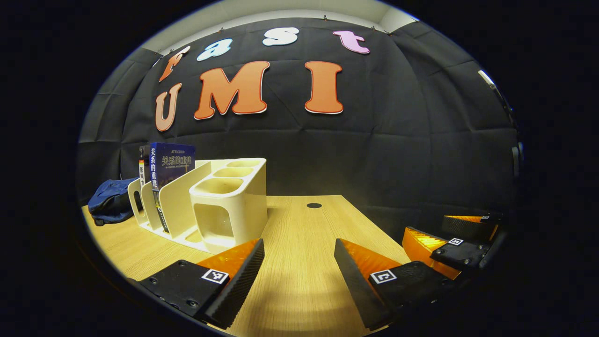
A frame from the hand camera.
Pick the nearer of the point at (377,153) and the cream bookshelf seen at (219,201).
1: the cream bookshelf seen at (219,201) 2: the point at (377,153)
1: the cream bookshelf seen at (219,201)
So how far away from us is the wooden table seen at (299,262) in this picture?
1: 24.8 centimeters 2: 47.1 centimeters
1: 24.8 centimeters
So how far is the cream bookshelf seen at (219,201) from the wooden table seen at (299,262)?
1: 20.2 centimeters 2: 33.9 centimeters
1: 20.2 centimeters
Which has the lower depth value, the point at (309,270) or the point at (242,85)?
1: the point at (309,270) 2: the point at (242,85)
1: the point at (309,270)
